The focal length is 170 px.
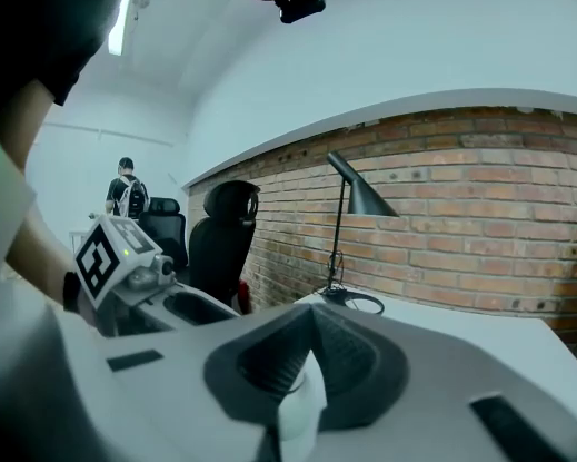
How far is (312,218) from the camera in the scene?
79.5 centimetres

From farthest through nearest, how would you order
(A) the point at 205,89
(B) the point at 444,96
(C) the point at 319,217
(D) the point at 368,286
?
1. (A) the point at 205,89
2. (C) the point at 319,217
3. (D) the point at 368,286
4. (B) the point at 444,96

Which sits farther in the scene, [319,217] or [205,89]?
[205,89]

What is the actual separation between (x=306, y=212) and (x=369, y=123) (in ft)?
1.645

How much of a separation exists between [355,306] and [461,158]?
0.611 m

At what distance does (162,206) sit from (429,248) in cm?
209.8

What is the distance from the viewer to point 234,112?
3.892 ft

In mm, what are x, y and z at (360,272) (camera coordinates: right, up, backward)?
(285, -168, -627)

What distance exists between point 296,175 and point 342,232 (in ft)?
1.334

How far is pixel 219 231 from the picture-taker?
0.605 meters

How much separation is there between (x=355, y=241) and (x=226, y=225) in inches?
20.06

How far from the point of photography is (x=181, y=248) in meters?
1.678

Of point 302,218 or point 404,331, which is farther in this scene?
point 302,218

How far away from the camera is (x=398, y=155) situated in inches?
19.96

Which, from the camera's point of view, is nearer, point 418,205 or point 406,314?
point 406,314

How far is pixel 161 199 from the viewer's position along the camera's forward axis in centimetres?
154.4

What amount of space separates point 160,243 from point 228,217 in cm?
141.0

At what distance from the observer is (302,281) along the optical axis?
2.772ft

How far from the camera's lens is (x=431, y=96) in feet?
1.023

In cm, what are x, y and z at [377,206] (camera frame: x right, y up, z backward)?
(22.6, 6.1, -39.0)

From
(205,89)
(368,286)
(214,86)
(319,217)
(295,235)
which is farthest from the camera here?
(205,89)

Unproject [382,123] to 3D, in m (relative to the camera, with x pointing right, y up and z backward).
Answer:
(0.370, 0.434, -0.534)

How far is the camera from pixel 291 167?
0.899 m
